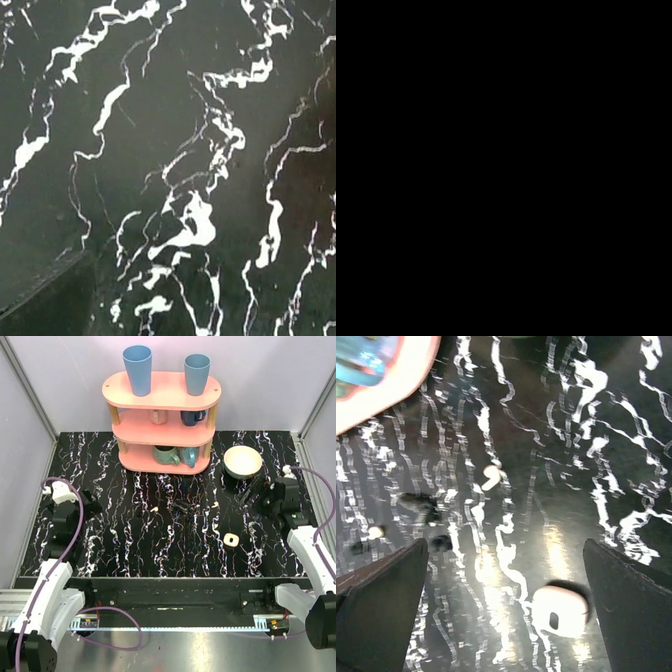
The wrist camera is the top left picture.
Looking at this photo, what's the depth of pixel (28, 257)? Use centimeters. Use a full sentence. -> As far as I can tell, pixel (28, 257) is 30.3 centimetres from the camera.
Please tell me the depth of pixel (295, 20) as seen from the camera. Use centimeters. Tell me briefly. -> Along the camera's viewing axis, pixel (295, 20) is 42.2 centimetres out.
Which is further into the scene, pixel (173, 111) or pixel (329, 328)? Use a full sentence. -> Checking pixel (173, 111) against pixel (329, 328), the farther from the camera turns out to be pixel (173, 111).
Need depth of pixel (178, 319) from the camera. Use centimeters. Tell me briefly. -> Looking through the camera, pixel (178, 319) is about 29.2 centimetres away.
Determine whether pixel (105, 56) is positioned at a distance of less than 80 centimetres from the camera. -> Yes.
How far away does pixel (42, 161) sit from the point where this was shot? Use centimeters. Tell me briefly. -> Looking through the camera, pixel (42, 161) is about 33.4 centimetres away.
